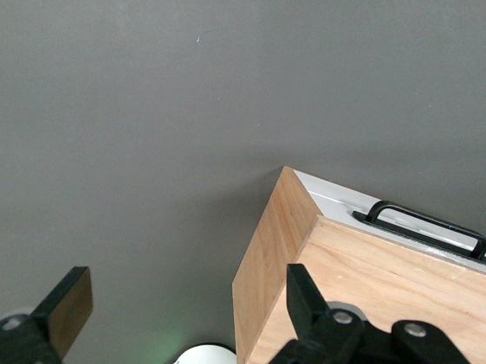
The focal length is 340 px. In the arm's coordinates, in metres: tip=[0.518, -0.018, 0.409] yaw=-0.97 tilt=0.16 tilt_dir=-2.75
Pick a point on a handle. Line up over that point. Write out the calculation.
Handle: pixel (446, 225)
Where the gripper would land: (213, 137)
Error right in the image: about 0.305 m
Error up in the image: about -0.093 m
Image right, in the arm's axes = (cos(yaw), sin(yaw)) = (cos(-0.97), sin(-0.97)) = (0.565, -0.825)
Image up, in the arm's axes = (-sin(yaw), cos(yaw)) = (0.825, 0.565)
Move = error right * image right + error up * image up = 0.305 * (0.565, -0.825) + (-0.093) * (0.825, 0.565) = (0.096, -0.304) m
New position = tip + move = (0.518, -0.018) + (0.096, -0.304) = (0.614, -0.322) m
Length of the move = sqrt(0.096^2 + (-0.304)^2) = 0.319 m
Lined up already (within 0.02 m)? 0.319 >= 0.02, so no
